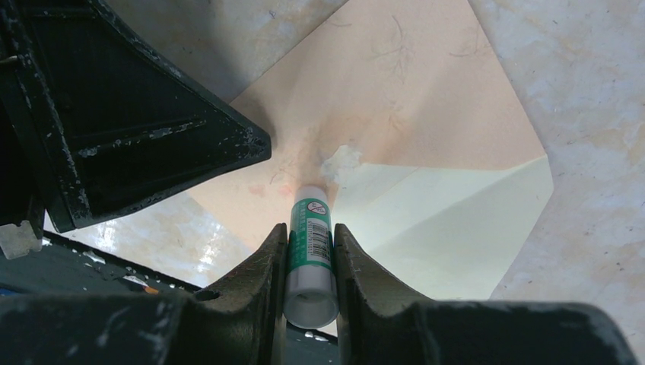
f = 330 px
I need to know which is nearer the camera, the glue stick at x=310, y=224 or the pale letter at x=449, y=220.
The glue stick.
How far apart, point to point, are pixel x=389, y=88 and the glue stick at x=310, y=224 (m)?
About 0.070 m.
For this image, determine the depth of the tan envelope at x=395, y=99. Use m.
About 0.149 m.
